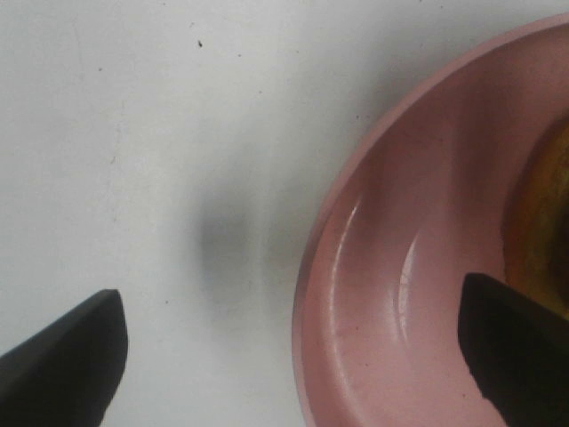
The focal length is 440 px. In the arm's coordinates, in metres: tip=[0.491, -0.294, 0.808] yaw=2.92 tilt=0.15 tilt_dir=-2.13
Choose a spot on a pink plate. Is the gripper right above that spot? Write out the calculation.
Pink plate: at (400, 241)
Spot straight below the gripper: (274, 245)
Error right in the image ≈ 0.049 m
Error up in the image ≈ 0.002 m
Image right, in the arm's axes = (cos(yaw), sin(yaw)) = (cos(2.92), sin(2.92)) = (-0.976, 0.220)
Image up, in the arm's axes = (-sin(yaw), cos(yaw)) = (-0.220, -0.976)
Move = error right · image right + error up · image up = 0.049 · (-0.976, 0.220) + 0.002 · (-0.220, -0.976) = (-0.048, 0.009) m
Goal = tip + move = (0.491, -0.294) + (-0.048, 0.009) = (0.443, -0.285) m
Distance to move = √((-0.048)² + 0.009²) = 0.049 m
Lined up (within 0.02 m)? 0.049 ≥ 0.02, so no
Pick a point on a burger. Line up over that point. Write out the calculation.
Burger: at (545, 214)
Spot straight below the gripper: (274, 245)
Error right in the image ≈ 0.105 m
Error up in the image ≈ 0.013 m
Image right, in the arm's axes = (cos(yaw), sin(yaw)) = (cos(2.92), sin(2.92)) = (-0.976, 0.220)
Image up, in the arm's axes = (-sin(yaw), cos(yaw)) = (-0.220, -0.976)
Move = error right · image right + error up · image up = 0.105 · (-0.976, 0.220) + 0.013 · (-0.220, -0.976) = (-0.105, 0.010) m
Goal = tip + move = (0.491, -0.294) + (-0.105, 0.010) = (0.386, -0.284) m
Distance to move = √((-0.105)² + 0.010²) = 0.105 m
Lined up before moving (within 0.02 m)? 0.105 ≥ 0.02, so no
